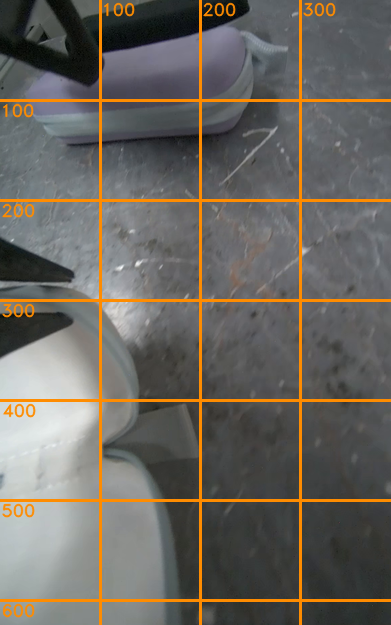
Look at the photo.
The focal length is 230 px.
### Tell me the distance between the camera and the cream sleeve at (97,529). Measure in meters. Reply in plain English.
Roughly 0.100 m.

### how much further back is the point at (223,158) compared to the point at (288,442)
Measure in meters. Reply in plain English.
Depth difference is 0.066 m.

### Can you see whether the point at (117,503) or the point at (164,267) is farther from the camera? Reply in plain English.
The point at (164,267) is the more distant one.

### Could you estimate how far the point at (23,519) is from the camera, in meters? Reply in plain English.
I'd estimate 0.105 m.

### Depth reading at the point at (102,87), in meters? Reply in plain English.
Estimated at 0.154 m.

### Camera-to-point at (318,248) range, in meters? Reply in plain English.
About 0.128 m.

